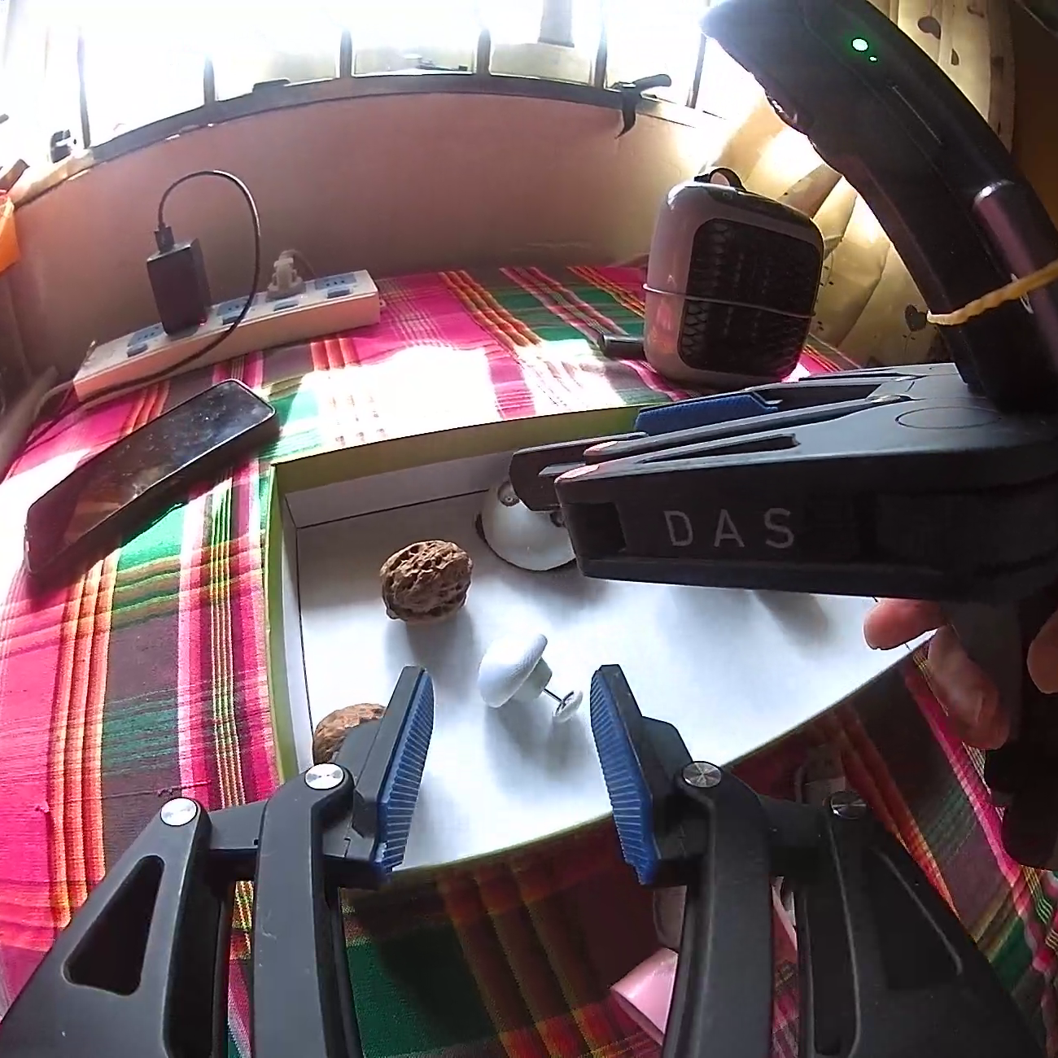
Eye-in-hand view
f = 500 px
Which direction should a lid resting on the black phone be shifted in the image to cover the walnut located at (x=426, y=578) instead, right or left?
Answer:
right
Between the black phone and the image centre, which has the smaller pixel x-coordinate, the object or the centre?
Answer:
the object
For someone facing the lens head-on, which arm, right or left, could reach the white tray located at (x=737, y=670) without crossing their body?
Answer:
left
